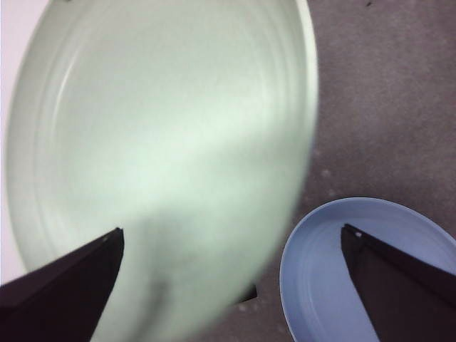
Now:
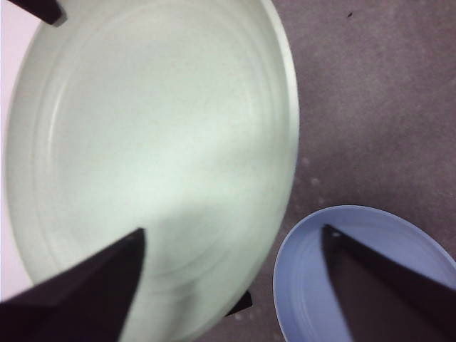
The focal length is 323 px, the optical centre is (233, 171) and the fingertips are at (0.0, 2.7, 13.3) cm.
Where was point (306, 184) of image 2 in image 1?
[317, 176]
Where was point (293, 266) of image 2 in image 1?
[301, 258]
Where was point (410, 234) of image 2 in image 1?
[424, 227]
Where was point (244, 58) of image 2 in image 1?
[261, 36]
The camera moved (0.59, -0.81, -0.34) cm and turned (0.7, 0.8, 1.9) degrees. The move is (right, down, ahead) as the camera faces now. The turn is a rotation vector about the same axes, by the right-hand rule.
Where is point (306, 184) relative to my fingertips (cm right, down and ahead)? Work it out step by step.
In image 1: (317, 176)
Lens distortion: small
Without the rotation = (317, 176) rotated by (-0.7, -0.8, -1.9) degrees = (312, 177)
Shift in y = 177 - 184 = -7 px, too small to triangulate
Depth by eye ≈ 36.8 cm
Right of the camera = (x - centre x) * depth / focal length = (306 - 233) * 36.8 / 323 = 8.3 cm
Down from the camera = (y - centre y) * depth / focal length = (184 - 171) * 36.8 / 323 = 1.5 cm
From the fingertips = (right, down, depth) - fingertips = (8.3, 1.5, 36.8) - (0.0, 2.7, 13.3) = (8.3, -1.2, 23.5) cm
Would the fingertips close on that exact spot? no
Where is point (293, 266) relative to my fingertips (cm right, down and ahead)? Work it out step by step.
In image 1: (301, 258)
Lens distortion: small
Without the rotation = (301, 258) rotated by (-0.7, -0.8, -1.9) degrees = (299, 260)
Shift in x = 299 - 293 = 6 px, too small to triangulate
Depth by eye ≈ 36.9 cm
Right of the camera = (x - centre x) * depth / focal length = (293 - 233) * 36.9 / 323 = 6.9 cm
Down from the camera = (y - centre y) * depth / focal length = (266 - 171) * 36.9 / 323 = 10.9 cm
From the fingertips = (right, down, depth) - fingertips = (6.9, 10.9, 36.9) - (0.0, 2.7, 13.3) = (6.9, 8.2, 23.6) cm
Would the fingertips close on that exact spot? no
